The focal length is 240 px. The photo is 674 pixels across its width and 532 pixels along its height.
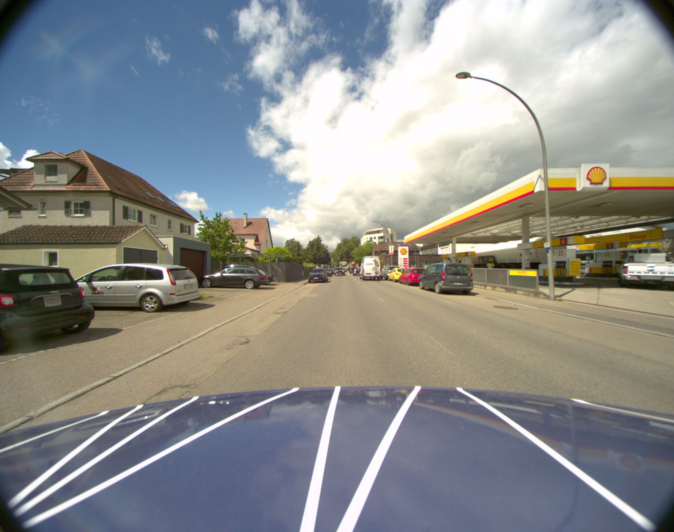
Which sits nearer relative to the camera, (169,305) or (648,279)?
(169,305)

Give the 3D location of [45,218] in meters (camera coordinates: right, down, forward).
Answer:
(-23.21, -4.01, 18.78)

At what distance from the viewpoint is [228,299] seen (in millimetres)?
11799

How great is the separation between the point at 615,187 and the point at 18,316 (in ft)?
67.5

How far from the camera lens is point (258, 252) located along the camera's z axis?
39.9 metres

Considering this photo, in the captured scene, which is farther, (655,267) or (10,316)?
(655,267)

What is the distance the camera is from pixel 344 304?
34.4 feet

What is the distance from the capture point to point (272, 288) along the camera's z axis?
17.5 meters

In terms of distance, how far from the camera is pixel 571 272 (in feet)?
45.6

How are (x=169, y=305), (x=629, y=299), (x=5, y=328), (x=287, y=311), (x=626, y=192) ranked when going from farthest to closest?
(x=626, y=192) > (x=629, y=299) > (x=287, y=311) > (x=169, y=305) > (x=5, y=328)

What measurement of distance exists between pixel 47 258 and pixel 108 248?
3028 millimetres

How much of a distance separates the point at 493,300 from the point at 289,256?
22.0 metres

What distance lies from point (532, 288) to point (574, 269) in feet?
16.1

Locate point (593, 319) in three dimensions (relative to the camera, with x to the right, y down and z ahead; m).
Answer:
(8.11, 1.60, 7.53)

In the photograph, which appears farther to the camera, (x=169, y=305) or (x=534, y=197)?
(x=534, y=197)

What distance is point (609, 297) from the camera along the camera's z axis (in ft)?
35.8

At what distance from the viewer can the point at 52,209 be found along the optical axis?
1876cm

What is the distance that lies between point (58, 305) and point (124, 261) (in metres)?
8.76

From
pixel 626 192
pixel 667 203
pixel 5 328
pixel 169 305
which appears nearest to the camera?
pixel 5 328

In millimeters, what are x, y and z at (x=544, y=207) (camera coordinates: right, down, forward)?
(12855, -3787, 14761)

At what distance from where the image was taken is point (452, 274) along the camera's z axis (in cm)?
1327

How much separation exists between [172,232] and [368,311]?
26.5m

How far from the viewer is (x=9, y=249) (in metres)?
11.2
